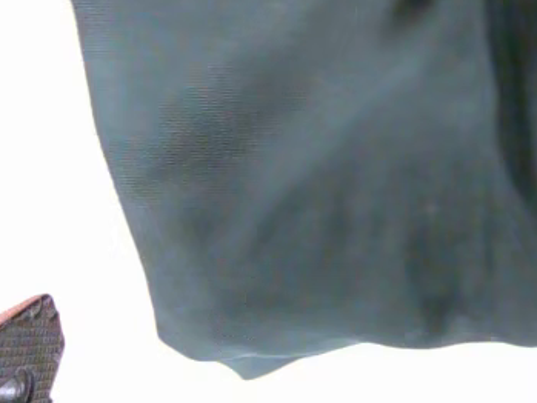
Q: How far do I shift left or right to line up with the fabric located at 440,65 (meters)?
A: Right: 0.051 m
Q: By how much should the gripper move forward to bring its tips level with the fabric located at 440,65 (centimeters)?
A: 11.0 cm
